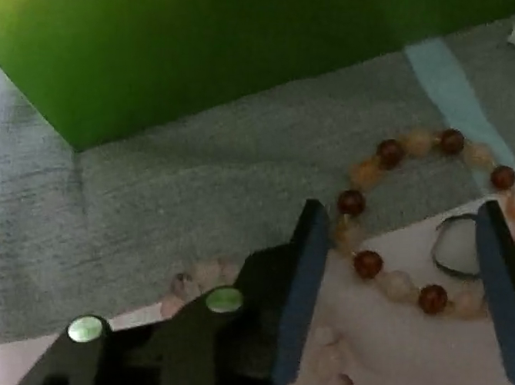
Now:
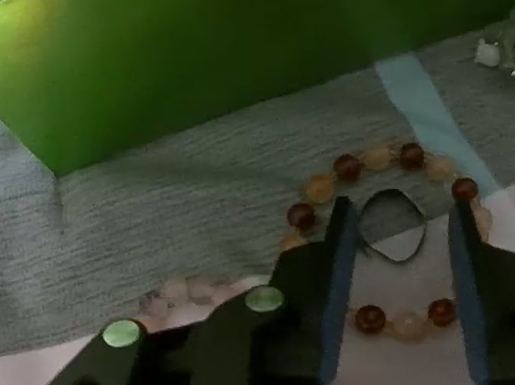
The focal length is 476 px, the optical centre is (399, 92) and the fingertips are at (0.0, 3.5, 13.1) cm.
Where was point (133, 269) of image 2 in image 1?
[153, 252]
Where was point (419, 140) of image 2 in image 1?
[454, 127]
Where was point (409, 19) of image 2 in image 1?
[439, 6]
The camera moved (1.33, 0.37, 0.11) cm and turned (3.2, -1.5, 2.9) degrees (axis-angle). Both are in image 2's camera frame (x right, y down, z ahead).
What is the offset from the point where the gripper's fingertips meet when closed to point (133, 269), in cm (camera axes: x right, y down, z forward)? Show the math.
In image 1: (153, 252)
Lens distortion: too large to triangulate
Depth by eye: about 11.2 cm
Right of the camera: about -7.5 cm
Down from the camera: about 5.0 cm
Offset = (right, down, depth) - fingertips = (-7.5, 5.0, 11.2) - (0.0, 3.5, 13.1) = (-7.5, 1.5, -1.9) cm
Would closing now pinch that exact spot? no
